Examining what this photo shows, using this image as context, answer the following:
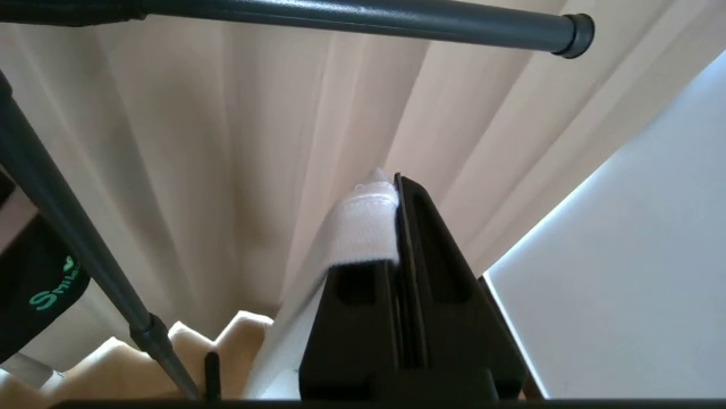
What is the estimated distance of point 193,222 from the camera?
2.236 ft

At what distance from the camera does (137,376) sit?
109.2cm

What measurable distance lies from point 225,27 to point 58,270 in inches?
16.88

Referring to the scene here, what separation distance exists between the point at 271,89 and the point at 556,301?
1.083m

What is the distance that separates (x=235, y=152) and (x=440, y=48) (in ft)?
1.180

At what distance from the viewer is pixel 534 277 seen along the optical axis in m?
1.231

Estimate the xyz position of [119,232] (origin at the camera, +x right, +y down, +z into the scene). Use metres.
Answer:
(-0.460, 0.053, 0.702)

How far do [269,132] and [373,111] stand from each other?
0.168 meters

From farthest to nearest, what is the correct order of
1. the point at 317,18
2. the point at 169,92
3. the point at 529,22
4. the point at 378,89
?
the point at 378,89, the point at 169,92, the point at 529,22, the point at 317,18

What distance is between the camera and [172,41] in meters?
0.421

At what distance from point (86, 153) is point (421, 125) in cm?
52.5

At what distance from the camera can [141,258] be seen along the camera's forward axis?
79.1 centimetres

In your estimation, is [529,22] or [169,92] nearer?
[529,22]

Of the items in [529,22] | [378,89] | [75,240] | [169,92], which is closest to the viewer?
[529,22]

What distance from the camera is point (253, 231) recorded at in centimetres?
81.5

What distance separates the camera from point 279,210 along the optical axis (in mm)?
752

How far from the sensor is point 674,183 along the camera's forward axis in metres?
0.816

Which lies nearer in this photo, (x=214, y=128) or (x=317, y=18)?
(x=317, y=18)

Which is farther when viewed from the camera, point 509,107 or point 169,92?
point 509,107

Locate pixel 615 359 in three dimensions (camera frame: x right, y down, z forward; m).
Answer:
(0.691, 0.419, 0.991)

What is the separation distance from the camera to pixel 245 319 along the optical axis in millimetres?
1265

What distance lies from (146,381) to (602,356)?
1319 mm

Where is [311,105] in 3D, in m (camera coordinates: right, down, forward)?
(-0.072, -0.147, 0.545)
